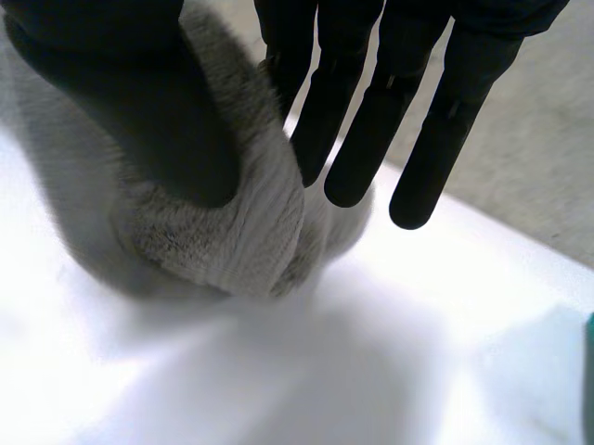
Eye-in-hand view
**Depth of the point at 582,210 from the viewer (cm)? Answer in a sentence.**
The distance from the camera to the point at 582,210 is 46.6 centimetres.

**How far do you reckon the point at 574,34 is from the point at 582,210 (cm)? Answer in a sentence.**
The direct distance between the point at 574,34 and the point at 582,210 works out to 21.7 centimetres.

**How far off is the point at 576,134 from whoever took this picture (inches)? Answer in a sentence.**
Along the camera's viewing axis, the point at 576,134 is 17.9 inches out.

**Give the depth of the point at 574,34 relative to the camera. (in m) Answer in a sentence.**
The z-distance from the camera to the point at 574,34 is 0.438 metres.

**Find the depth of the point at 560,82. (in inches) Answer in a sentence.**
Seen from the camera, the point at 560,82 lies at a depth of 17.9 inches.

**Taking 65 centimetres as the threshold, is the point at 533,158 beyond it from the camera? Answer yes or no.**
no

